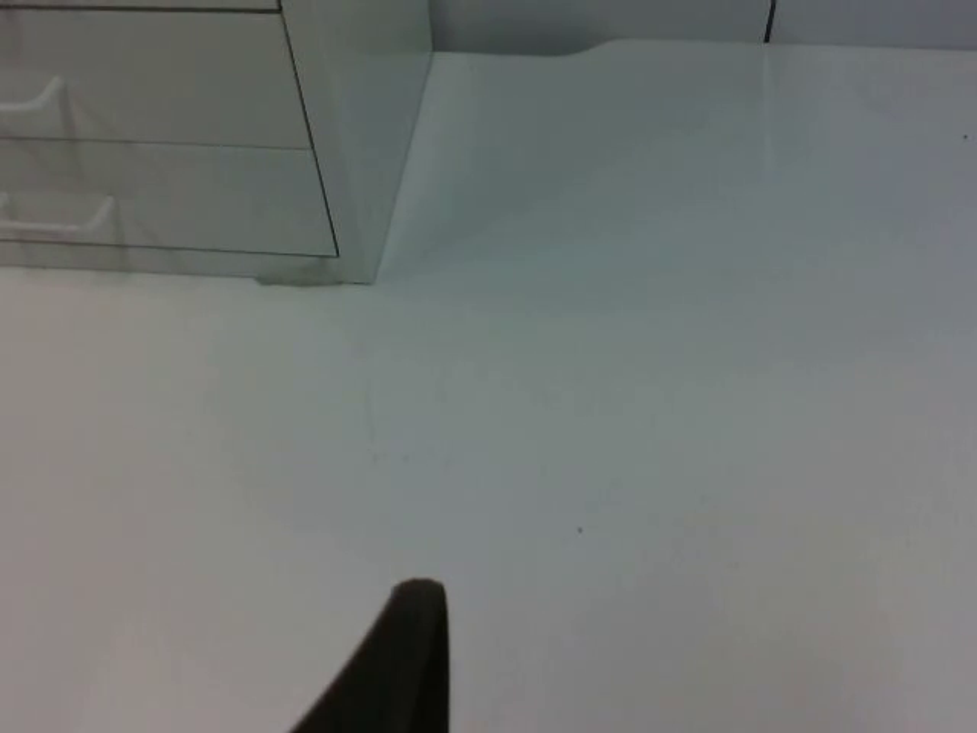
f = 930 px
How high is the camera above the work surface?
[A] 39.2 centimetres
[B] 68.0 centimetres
A
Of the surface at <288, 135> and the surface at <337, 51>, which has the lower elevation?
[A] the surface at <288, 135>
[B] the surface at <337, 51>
A
